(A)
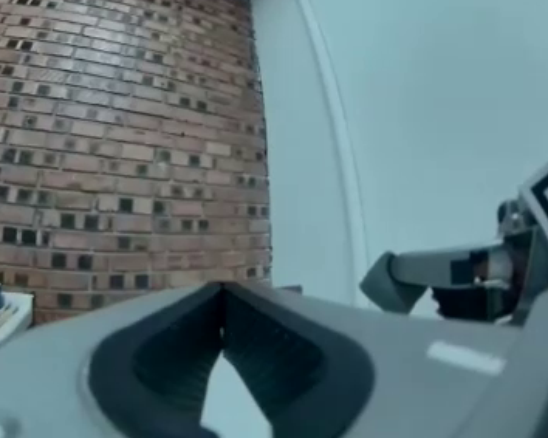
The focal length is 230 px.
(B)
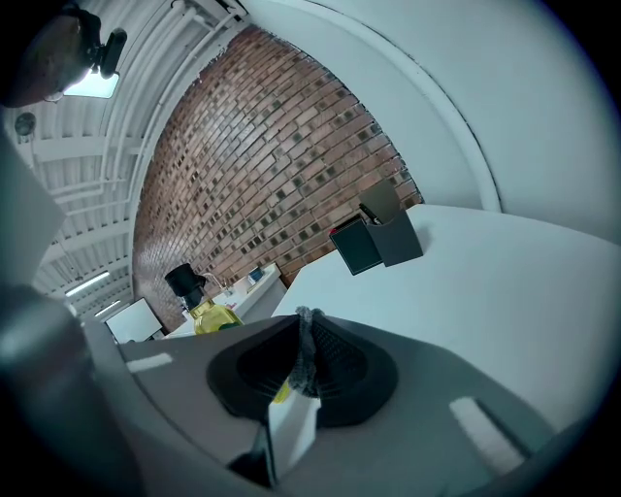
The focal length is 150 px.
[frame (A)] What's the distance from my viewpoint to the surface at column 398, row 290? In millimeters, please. 218
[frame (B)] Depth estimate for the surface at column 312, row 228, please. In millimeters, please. 726
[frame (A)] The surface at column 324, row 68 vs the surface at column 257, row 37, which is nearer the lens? surface at column 324, row 68
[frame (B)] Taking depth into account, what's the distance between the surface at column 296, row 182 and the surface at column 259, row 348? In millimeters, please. 708
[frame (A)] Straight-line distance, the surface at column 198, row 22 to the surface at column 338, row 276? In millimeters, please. 1202
